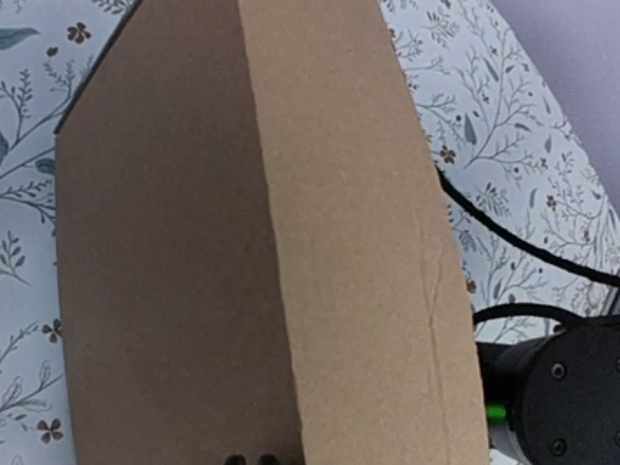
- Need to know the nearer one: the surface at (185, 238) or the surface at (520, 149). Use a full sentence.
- Between the surface at (185, 238) and the surface at (520, 149), the one that comes first in depth is the surface at (185, 238).
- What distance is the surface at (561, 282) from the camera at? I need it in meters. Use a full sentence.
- The distance between the lens and the surface at (561, 282) is 0.467 metres.
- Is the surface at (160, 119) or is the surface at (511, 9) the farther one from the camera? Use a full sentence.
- Comparing how far the surface at (160, 119) and the surface at (511, 9) are from the camera, the farther is the surface at (511, 9).
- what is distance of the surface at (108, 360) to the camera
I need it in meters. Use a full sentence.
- Judging by eye, the surface at (108, 360) is 0.171 metres from the camera.
